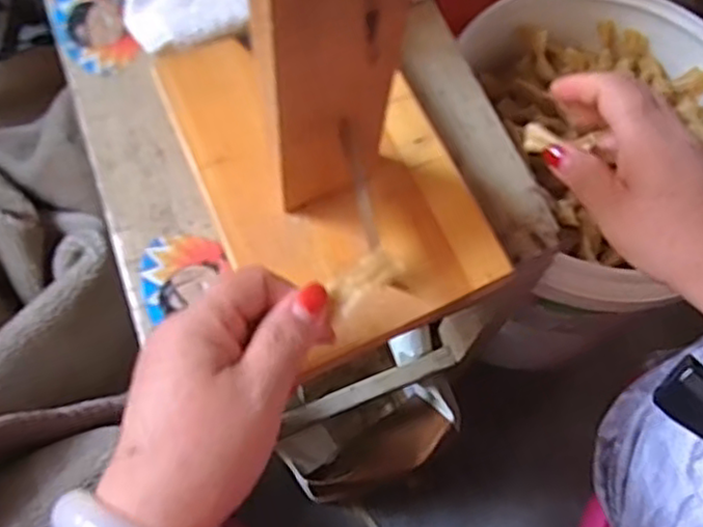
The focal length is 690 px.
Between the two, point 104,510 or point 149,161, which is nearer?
point 104,510

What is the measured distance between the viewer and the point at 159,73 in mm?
413

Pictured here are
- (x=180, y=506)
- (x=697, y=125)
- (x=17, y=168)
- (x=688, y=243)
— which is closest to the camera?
(x=180, y=506)

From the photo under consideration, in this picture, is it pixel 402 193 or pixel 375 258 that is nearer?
pixel 375 258

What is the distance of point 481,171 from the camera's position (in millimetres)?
432

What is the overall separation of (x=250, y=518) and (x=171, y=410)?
0.523 metres

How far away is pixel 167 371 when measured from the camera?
26.7 cm

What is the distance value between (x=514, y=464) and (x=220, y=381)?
1.959 ft

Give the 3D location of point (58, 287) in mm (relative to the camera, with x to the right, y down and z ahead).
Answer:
(-266, 21, 651)

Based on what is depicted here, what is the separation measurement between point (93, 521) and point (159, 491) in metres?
0.024

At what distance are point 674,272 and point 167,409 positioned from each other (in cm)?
23.1

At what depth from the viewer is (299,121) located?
0.299 meters

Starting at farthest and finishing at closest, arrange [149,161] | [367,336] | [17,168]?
1. [17,168]
2. [149,161]
3. [367,336]

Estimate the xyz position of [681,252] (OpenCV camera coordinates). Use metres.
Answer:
(0.154, -0.005, 0.313)

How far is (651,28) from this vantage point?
0.630 meters

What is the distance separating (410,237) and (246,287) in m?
0.121

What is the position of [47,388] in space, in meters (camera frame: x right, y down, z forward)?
(-0.261, 0.107, 0.622)

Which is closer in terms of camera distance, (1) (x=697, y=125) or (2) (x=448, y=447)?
(1) (x=697, y=125)

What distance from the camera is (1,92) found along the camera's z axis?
807mm

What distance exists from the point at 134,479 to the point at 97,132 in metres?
0.244

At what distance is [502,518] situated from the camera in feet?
2.545

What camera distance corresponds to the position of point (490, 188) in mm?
428

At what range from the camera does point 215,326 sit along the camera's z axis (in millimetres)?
279
